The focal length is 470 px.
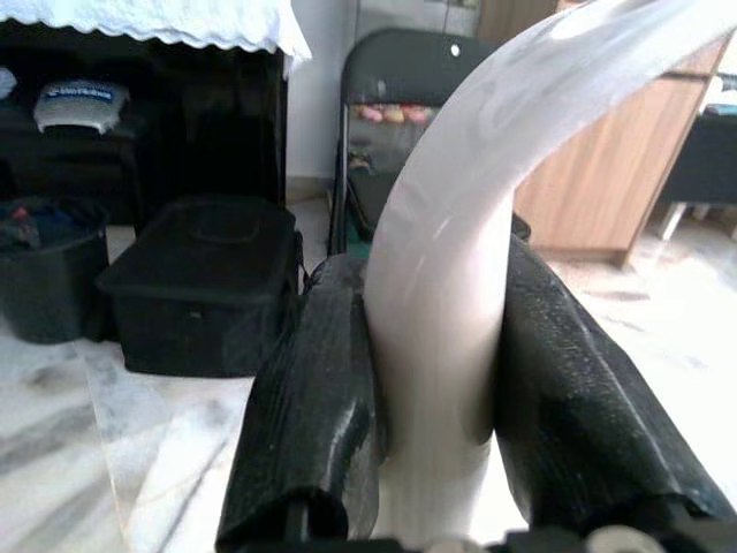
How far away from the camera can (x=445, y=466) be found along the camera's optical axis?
74 mm

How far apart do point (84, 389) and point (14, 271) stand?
0.275m

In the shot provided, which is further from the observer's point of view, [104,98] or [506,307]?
[104,98]

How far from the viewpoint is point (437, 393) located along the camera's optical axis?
2.61 inches

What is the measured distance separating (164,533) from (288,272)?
54.6 cm

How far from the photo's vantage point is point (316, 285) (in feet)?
0.250

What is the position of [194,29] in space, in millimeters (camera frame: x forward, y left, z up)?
(1011, 388, 525)

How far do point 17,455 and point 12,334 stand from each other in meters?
0.334

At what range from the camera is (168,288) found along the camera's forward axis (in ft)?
2.935

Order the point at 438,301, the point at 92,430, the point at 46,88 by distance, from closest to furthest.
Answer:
the point at 438,301 < the point at 92,430 < the point at 46,88

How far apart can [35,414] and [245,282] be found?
0.478 m

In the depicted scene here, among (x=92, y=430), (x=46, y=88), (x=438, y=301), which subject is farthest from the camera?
(x=46, y=88)

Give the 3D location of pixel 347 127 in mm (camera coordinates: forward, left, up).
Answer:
(1037, 51, 317)

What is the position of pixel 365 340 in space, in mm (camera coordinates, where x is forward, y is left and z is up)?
(64, 1, -10)

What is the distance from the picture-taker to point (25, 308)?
38.08 inches

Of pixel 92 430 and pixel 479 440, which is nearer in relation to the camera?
pixel 479 440

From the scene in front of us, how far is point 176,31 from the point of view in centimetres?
100.6

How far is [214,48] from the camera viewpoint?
3.555 ft

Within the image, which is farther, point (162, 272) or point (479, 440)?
point (162, 272)

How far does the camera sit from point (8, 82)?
106.7 cm

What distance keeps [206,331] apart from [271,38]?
66.7 centimetres

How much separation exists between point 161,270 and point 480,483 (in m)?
0.974

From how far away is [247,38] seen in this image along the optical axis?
1.037m
